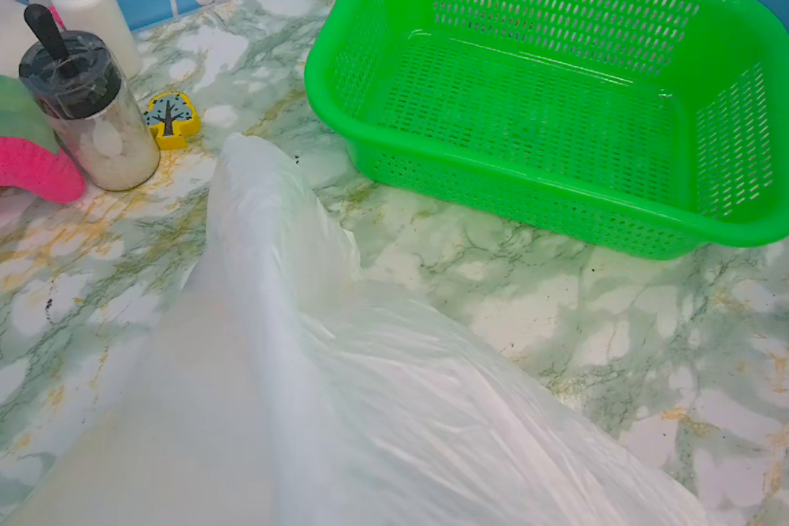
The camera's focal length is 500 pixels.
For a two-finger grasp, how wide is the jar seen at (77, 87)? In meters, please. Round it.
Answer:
0.06 meters
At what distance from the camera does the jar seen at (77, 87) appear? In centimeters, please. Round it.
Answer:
35 centimeters
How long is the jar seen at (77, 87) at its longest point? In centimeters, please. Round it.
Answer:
11 centimeters
